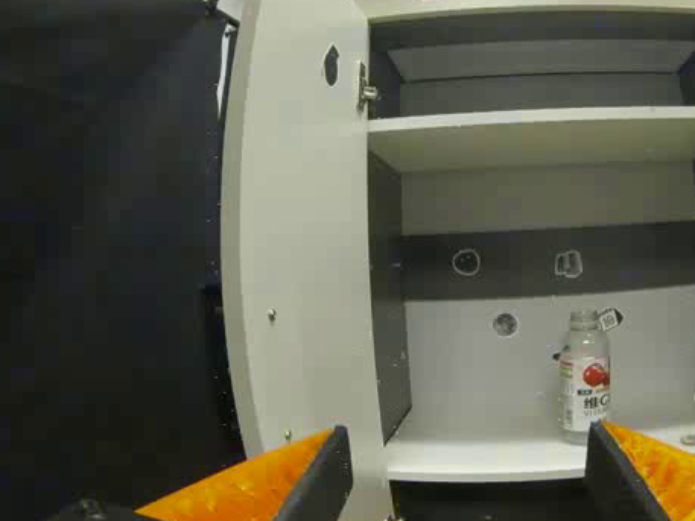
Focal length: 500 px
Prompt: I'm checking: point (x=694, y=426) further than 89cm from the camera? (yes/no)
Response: no

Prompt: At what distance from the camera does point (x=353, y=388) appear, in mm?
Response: 431mm

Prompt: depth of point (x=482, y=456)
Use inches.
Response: 20.9in

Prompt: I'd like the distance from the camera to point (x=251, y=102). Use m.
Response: 0.266m

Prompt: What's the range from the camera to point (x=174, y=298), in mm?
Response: 1043mm

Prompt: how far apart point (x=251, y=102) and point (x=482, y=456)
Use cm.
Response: 49.7cm

